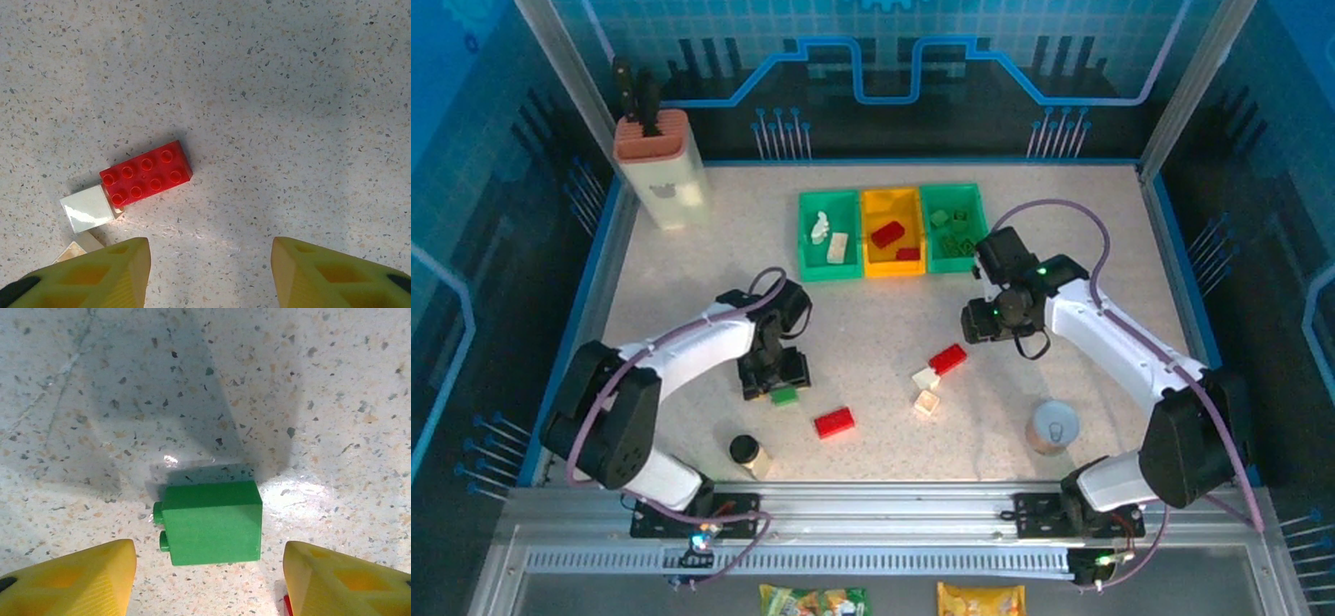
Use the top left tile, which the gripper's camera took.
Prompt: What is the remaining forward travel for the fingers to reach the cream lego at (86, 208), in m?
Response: Around 0.092 m.

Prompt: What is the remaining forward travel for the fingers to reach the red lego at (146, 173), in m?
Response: Around 0.095 m.

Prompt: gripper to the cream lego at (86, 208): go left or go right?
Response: Left.

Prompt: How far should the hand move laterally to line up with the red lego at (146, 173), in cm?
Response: Left: 4.6 cm.

